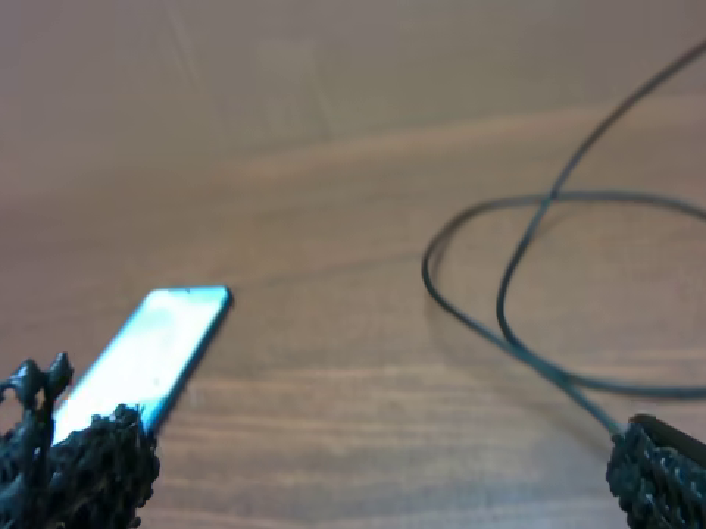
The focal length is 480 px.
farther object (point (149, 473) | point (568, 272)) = point (568, 272)
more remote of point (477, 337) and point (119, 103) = point (119, 103)
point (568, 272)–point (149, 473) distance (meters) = 0.291
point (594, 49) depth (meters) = 0.491
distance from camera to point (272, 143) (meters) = 0.627
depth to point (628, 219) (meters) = 0.345
